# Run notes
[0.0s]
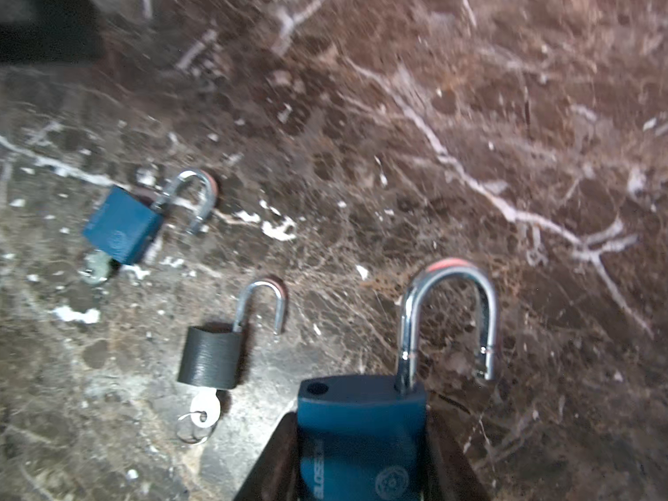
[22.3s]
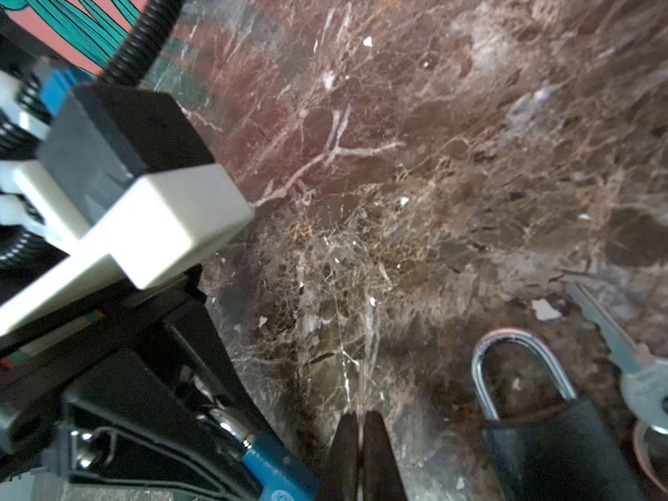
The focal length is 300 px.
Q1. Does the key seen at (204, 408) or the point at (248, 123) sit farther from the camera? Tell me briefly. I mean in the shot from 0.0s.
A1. The point at (248, 123) is more distant.

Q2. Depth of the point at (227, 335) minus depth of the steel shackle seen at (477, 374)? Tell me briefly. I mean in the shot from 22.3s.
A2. By about 4.7in.

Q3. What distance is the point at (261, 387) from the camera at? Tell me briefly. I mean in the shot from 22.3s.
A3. 6.9in or so.

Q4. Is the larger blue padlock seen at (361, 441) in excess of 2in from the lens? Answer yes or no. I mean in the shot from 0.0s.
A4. yes

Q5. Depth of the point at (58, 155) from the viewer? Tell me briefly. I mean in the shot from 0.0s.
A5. Depth: 9.0in.

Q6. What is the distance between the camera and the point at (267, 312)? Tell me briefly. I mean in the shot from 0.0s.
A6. Estimated at 6.9in.

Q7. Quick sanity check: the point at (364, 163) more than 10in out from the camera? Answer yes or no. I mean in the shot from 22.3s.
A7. no

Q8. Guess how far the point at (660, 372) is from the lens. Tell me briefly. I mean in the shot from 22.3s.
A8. Roughly 2.7in.

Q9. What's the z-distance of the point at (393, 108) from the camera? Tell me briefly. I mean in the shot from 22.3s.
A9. 5.8in or so.

